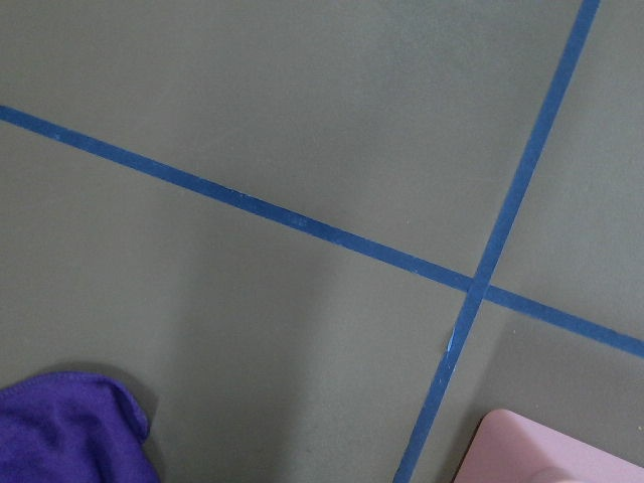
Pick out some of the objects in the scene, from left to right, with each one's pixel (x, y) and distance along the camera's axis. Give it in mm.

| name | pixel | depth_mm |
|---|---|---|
| purple cloth | [55, 427] | 305 |
| pink plastic object | [507, 447] | 246 |

